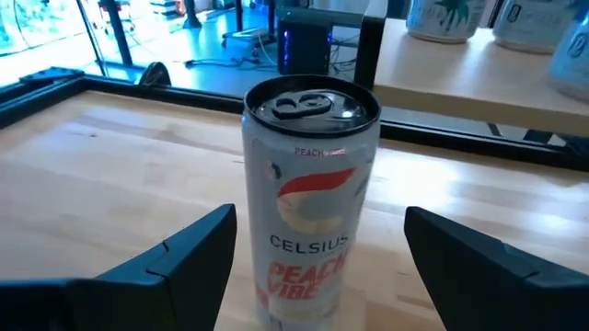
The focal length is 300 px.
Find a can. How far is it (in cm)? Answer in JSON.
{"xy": [309, 123], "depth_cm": 11.3}
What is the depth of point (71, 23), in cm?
313.9
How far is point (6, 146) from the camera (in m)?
0.36
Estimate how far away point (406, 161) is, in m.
0.36
